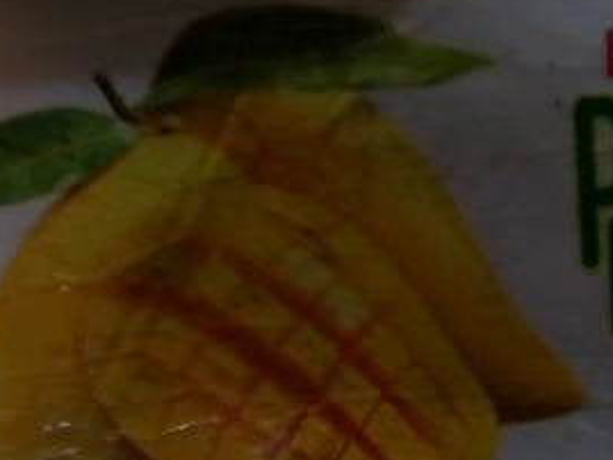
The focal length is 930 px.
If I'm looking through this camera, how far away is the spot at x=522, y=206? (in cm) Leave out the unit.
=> 5.9
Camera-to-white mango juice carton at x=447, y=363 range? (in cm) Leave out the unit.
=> 6.2
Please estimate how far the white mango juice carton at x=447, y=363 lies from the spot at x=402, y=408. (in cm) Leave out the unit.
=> 0.4
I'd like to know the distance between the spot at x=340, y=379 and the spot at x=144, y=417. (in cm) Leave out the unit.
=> 1.4
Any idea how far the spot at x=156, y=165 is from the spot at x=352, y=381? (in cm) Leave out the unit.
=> 1.9
